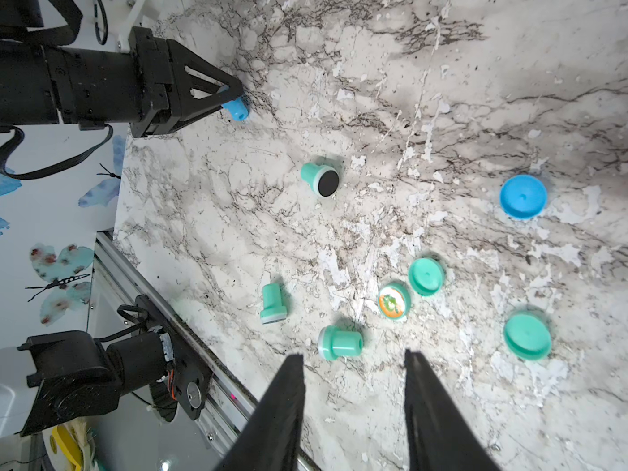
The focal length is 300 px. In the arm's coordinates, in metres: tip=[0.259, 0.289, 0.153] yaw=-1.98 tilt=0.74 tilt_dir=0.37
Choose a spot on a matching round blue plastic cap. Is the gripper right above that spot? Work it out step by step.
Matching round blue plastic cap: at (523, 196)
Spot straight below the gripper: (457, 284)
Error right in the picture ≈ 0.042 m
Error up in the picture ≈ 0.059 m
Picture right, in the arm's axes = (cos(yaw), sin(yaw)) = (cos(-1.98), sin(-1.98)) = (-0.398, -0.917)
Picture up, in the arm's axes = (-sin(yaw), cos(yaw)) = (0.917, -0.398)
Move = error right × picture right + error up × picture up = 0.042 × (-0.398, -0.917) + 0.059 × (0.917, -0.398) = (0.037, -0.062) m
New position = tip + move = (0.259, 0.289) + (0.037, -0.062) = (0.296, 0.227) m
Distance to move = √(0.037² + (-0.062)²) = 0.072 m
Lined up (within 0.02 m)? 0.072 ≥ 0.02, so no
